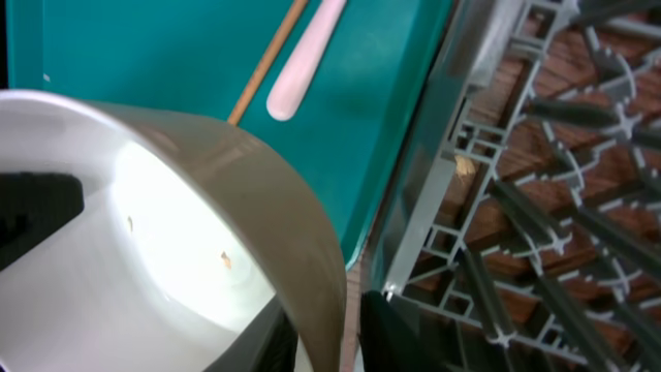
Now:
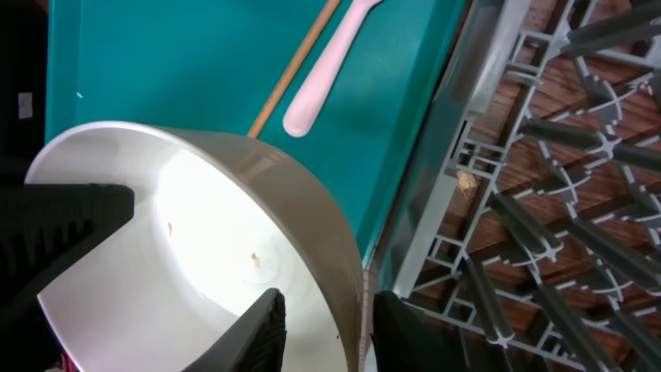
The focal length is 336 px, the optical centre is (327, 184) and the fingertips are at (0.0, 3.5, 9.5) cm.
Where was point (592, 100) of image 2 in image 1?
[601, 77]
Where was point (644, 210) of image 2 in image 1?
[655, 196]
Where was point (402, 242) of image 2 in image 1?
[394, 233]
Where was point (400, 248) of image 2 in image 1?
[392, 240]
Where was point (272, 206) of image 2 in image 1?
[226, 207]
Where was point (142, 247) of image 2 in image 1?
[97, 244]
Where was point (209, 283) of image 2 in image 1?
[177, 284]
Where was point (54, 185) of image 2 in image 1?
out of view
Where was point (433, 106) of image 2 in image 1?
[428, 86]
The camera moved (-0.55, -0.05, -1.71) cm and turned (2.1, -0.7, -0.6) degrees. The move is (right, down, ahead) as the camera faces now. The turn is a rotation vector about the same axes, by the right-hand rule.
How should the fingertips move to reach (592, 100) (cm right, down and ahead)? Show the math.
In image 1: (601, 77)
Lens distortion: small
Without the rotation = (601, 77) rotated by (-2.1, 0.7, 0.6) degrees = (606, 92)
Disparity in x = 606 - 592 = 14 px
Pixels from centre = 606 - 327 = 279 px
Depth = (focal length · move right - pixels from centre · move ahead) / disparity = (336 · (-0.55) - 279 · (-1.71)) / 14 = (-184.8 - (-477.09)) / 14 = 292.29 / 14 = 20.9 cm
Right of the camera ≈ 16.7 cm
Down from the camera ≈ -5.3 cm
Offset = (right, down, depth) - fingertips = (16.7, -5.3, 20.9) - (0.0, 3.5, 9.5) = (16.7, -8.8, 11.4) cm
Between the fingers? no
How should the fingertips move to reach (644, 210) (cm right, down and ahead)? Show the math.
In image 1: (655, 196)
Lens distortion: small
Without the rotation = (655, 196) rotated by (-2.1, 0.7, 0.6) degrees = (664, 212)
Disparity in x = 664 - 644 = 20 px
Pixels from centre = 664 - 327 = 337 px
Depth = (focal length · move right - pixels from centre · move ahead) / disparity = (336 · (-0.55) - 337 · (-1.71)) / 20 = (-184.8 - (-576.27)) / 20 = 391.47 / 20 = 19.6 cm
Right of the camera ≈ 18.7 cm
Down from the camera ≈ 1.5 cm
Offset = (right, down, depth) - fingertips = (18.7, 1.5, 19.6) - (0.0, 3.5, 9.5) = (18.7, -2.0, 10.1) cm
Between the fingers? no
